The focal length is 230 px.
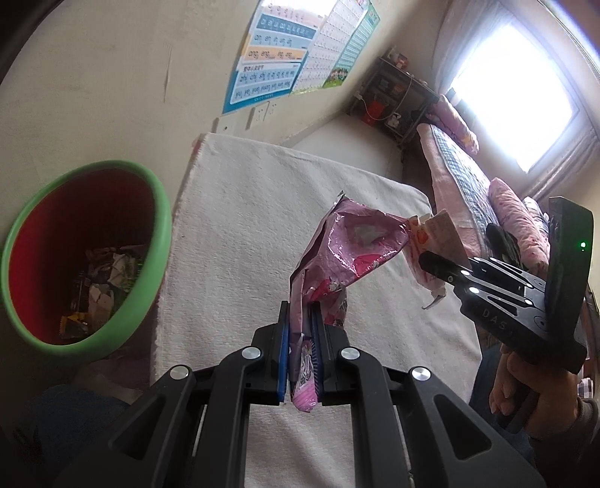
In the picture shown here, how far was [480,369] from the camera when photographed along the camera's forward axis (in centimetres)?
30.0

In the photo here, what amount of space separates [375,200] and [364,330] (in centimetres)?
25.9

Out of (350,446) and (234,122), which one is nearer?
(350,446)

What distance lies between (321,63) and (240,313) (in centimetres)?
103.2

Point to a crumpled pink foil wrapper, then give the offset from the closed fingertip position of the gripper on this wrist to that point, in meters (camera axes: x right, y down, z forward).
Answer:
[349, 244], offset (0.029, -0.040, 0.001)

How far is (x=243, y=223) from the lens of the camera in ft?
0.899

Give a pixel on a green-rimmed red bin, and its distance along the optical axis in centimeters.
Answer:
(158, 225), 18.1 centimeters

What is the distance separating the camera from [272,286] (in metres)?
0.246

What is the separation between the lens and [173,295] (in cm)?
19.4

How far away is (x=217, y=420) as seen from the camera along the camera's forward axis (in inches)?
1.81

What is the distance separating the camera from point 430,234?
178mm

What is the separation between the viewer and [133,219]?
0.258 meters

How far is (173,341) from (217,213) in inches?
6.19

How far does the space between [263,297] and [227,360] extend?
0.165m

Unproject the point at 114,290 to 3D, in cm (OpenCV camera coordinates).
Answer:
(-24.5, 4.9, 22.7)

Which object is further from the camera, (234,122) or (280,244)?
(234,122)

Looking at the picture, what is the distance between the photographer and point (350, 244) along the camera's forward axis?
0.435 feet

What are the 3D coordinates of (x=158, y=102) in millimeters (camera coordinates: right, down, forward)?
(-252, -267, 284)

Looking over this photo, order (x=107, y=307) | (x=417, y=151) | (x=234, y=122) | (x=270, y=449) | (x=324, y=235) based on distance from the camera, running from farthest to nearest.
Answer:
1. (x=417, y=151)
2. (x=234, y=122)
3. (x=107, y=307)
4. (x=270, y=449)
5. (x=324, y=235)
